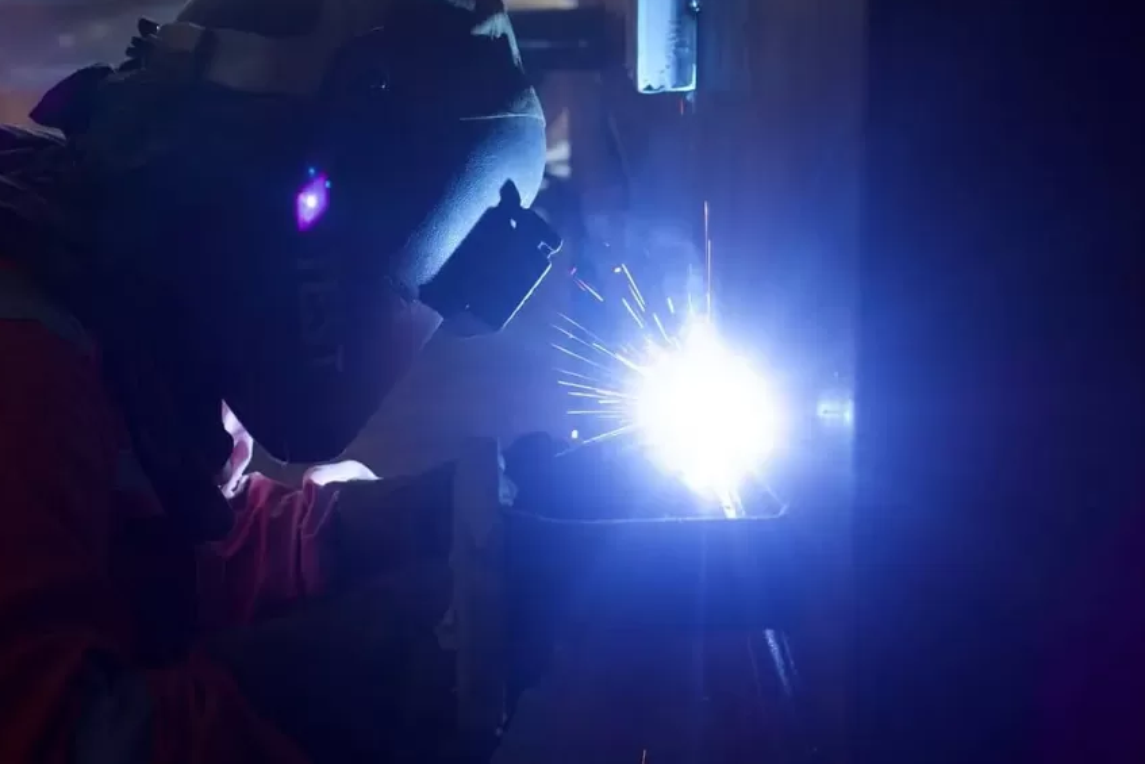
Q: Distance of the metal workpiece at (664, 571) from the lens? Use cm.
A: It's roughly 86.2 cm from the lens.
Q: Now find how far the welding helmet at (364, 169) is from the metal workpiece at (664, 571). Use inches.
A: ~12.5 in
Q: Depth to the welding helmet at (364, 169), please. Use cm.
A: Around 99.6 cm.
